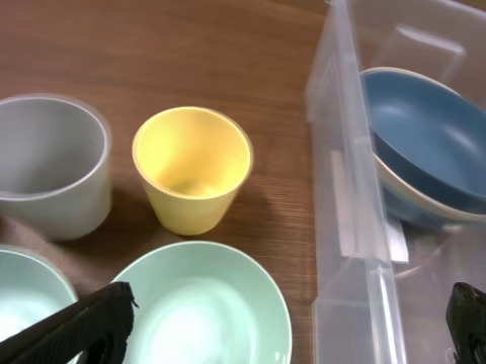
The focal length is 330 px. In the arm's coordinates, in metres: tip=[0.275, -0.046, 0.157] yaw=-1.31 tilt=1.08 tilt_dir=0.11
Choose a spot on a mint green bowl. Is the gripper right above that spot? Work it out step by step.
Mint green bowl: at (212, 320)
Where the gripper would land: (223, 361)
Offset right in the picture ≈ -0.011 m
Offset up in the picture ≈ 0.027 m
Picture right, in the arm's axes = (cos(yaw), sin(yaw)) = (cos(-1.31), sin(-1.31)) = (0.258, -0.966)
Picture up, in the arm's axes = (-sin(yaw), cos(yaw)) = (0.966, 0.258)
Move = offset right · picture right + offset up · picture up = -0.011 · (0.258, -0.966) + 0.027 · (0.966, 0.258) = (0.023, 0.018) m
Goal = tip + move = (0.275, -0.046) + (0.023, 0.018) = (0.298, -0.028) m
Length of the move = √(0.023² + 0.018²) = 0.029 m
Lined up (within 0.02 m)? 0.029 ≥ 0.02, so no
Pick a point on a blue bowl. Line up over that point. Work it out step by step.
Blue bowl: at (446, 146)
Where the gripper would land: (223, 361)
Offset right in the picture ≈ 0.232 m
Offset up in the picture ≈ 0.232 m
Picture right, in the arm's axes = (cos(yaw), sin(yaw)) = (cos(-1.31), sin(-1.31)) = (0.258, -0.966)
Picture up, in the arm's axes = (-sin(yaw), cos(yaw)) = (0.966, 0.258)
Move = offset right · picture right + offset up · picture up = 0.232 · (0.258, -0.966) + 0.232 · (0.966, 0.258) = (0.284, -0.164) m
Goal = tip + move = (0.275, -0.046) + (0.284, -0.164) = (0.559, -0.210) m
Length of the move = √(0.284² + (-0.164)²) = 0.328 m
Lined up before moving (within 0.02 m)? 0.328 ≥ 0.02, so no
